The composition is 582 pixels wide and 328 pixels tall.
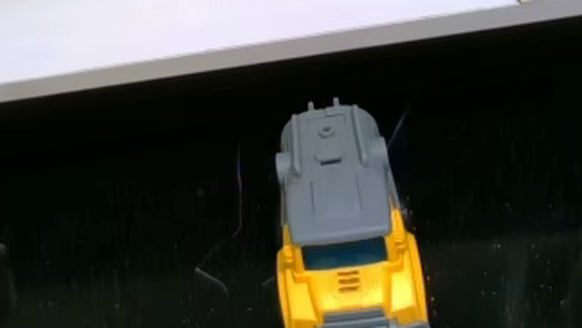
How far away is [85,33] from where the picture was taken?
33.8 cm

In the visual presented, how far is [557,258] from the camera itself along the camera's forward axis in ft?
0.931

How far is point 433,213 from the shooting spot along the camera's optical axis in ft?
1.044

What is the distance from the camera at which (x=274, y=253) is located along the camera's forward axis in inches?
12.34

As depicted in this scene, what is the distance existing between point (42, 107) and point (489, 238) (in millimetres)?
359

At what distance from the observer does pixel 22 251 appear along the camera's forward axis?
1.134 ft

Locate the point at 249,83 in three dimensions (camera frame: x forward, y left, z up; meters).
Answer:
(0.444, 0.032, 0.062)

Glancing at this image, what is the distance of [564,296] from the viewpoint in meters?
0.268

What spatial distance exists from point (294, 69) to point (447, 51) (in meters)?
0.115

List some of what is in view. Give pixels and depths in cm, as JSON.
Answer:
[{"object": "yellow toy truck", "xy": [348, 236], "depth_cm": 22.4}]

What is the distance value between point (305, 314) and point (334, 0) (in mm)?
167

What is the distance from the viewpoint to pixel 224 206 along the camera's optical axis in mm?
347

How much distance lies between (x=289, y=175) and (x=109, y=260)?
135 mm

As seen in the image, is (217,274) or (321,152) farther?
(217,274)

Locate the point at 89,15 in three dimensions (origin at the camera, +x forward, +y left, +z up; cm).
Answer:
(35.9, 12.9, 9.5)

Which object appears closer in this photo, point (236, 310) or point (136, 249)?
point (236, 310)

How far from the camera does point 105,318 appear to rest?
297 mm

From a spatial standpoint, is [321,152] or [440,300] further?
[440,300]
